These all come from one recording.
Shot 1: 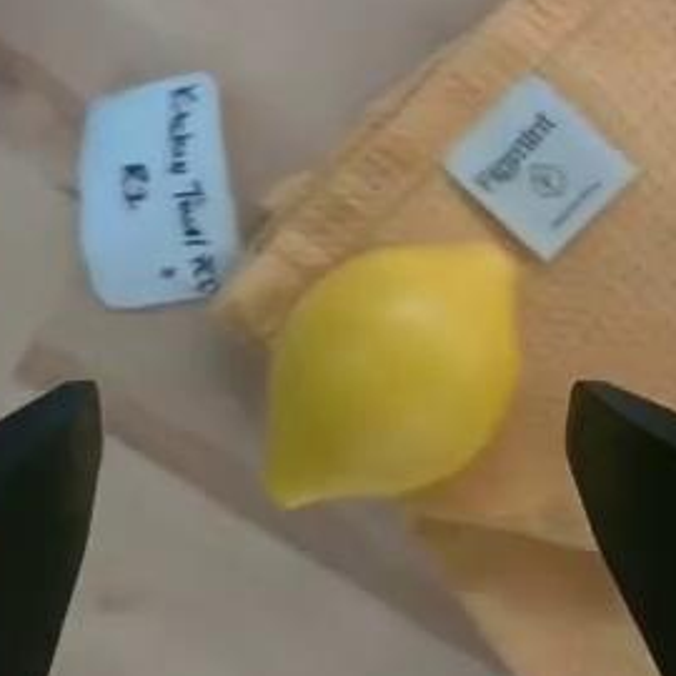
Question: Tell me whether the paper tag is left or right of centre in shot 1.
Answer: right

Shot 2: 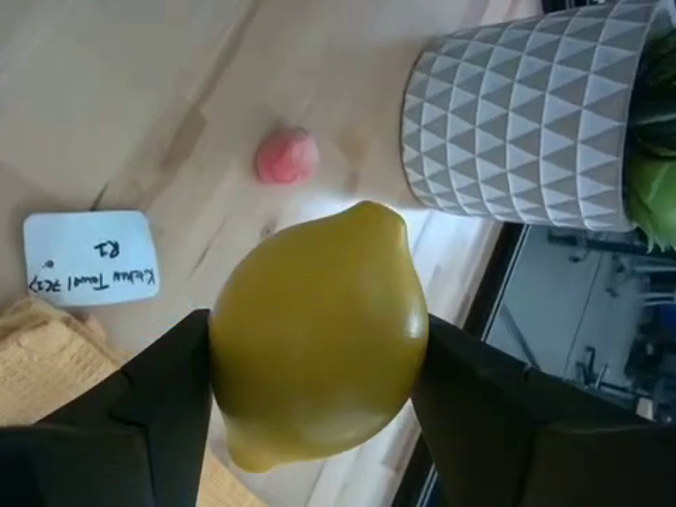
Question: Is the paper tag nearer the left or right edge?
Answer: left

